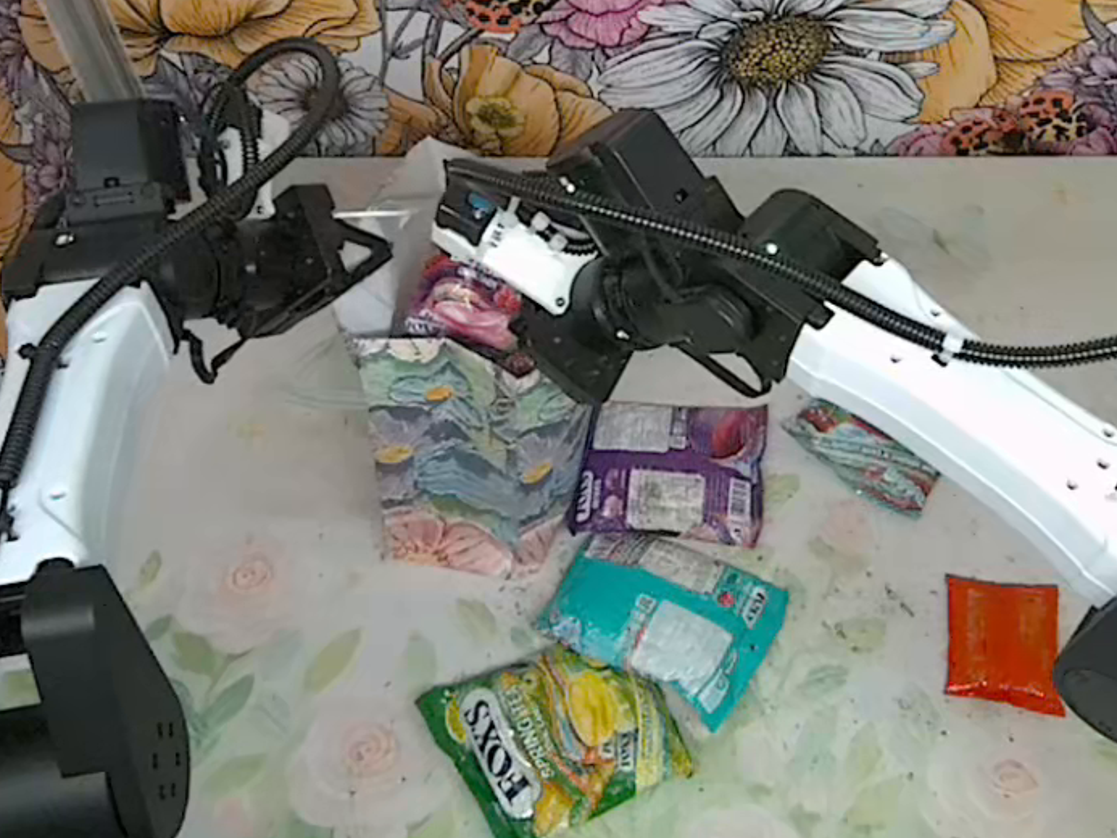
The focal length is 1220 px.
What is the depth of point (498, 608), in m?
0.94
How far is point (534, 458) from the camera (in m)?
0.83
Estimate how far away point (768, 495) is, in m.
1.00
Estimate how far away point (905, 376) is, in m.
0.56
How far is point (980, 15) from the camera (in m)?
1.15
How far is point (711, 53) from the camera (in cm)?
117.1
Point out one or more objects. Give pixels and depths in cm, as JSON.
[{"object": "green Fox's candy packet", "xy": [561, 738], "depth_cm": 84.1}]
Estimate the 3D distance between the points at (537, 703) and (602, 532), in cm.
14.8
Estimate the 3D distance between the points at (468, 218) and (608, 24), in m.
0.51
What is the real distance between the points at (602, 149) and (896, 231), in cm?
63.3
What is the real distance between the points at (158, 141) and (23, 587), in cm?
30.9
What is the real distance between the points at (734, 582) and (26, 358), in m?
0.55
